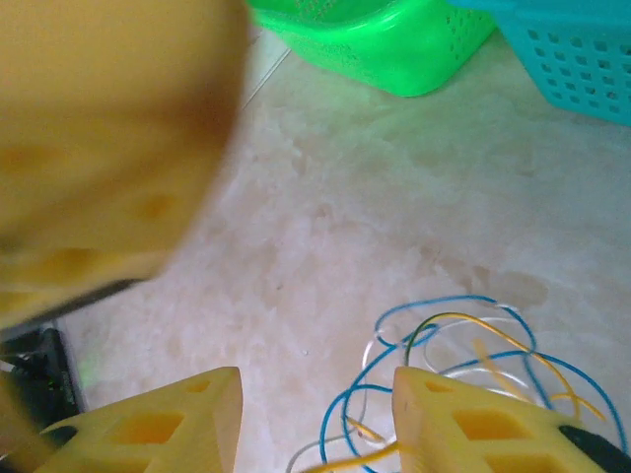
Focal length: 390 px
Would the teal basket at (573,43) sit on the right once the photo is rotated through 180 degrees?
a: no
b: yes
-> a
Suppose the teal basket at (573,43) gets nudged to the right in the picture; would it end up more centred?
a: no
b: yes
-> a
